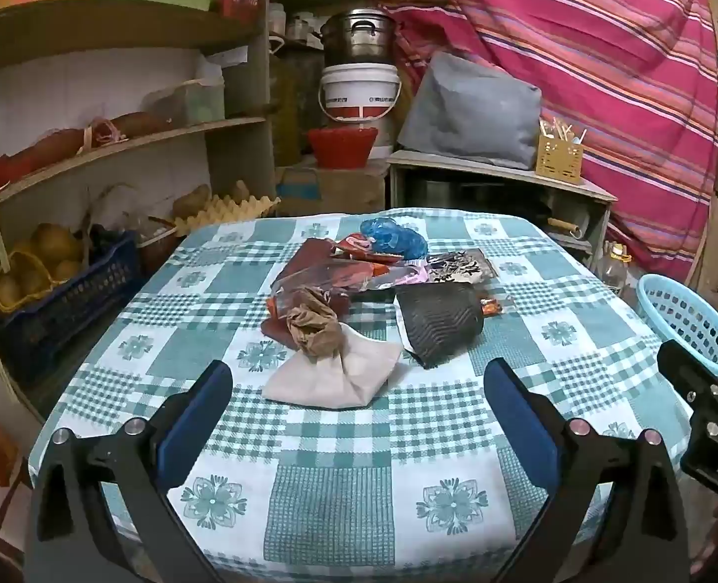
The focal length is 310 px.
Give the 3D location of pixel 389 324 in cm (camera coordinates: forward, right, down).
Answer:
(32.3, 3.2, 3.5)

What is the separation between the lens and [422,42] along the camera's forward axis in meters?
0.943

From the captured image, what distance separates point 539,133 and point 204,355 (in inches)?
41.25

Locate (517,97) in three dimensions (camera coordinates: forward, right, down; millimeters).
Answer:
(722, 496, -595)

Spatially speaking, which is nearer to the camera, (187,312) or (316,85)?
(187,312)

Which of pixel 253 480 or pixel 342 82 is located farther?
pixel 342 82

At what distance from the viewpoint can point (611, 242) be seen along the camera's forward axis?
3.271ft

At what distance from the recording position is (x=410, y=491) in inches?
6.69

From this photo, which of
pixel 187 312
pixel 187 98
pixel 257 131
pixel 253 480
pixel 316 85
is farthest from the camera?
pixel 316 85

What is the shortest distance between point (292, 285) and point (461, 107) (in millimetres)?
883

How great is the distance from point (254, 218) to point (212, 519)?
736 mm

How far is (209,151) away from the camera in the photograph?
2.875 feet

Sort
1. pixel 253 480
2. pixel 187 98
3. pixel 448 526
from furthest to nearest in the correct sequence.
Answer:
pixel 187 98, pixel 253 480, pixel 448 526

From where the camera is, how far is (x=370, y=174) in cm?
81.2

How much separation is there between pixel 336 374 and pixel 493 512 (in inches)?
6.25

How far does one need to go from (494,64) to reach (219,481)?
4.610 feet

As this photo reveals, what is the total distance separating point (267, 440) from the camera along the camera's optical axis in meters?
0.204

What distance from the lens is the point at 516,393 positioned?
8.1cm

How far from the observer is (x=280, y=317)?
25.5cm

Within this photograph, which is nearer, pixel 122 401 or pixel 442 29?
pixel 122 401

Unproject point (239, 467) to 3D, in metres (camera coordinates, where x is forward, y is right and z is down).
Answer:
(0.182, -0.084, 0.127)

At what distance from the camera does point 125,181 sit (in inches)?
23.50

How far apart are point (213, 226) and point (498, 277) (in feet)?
1.747
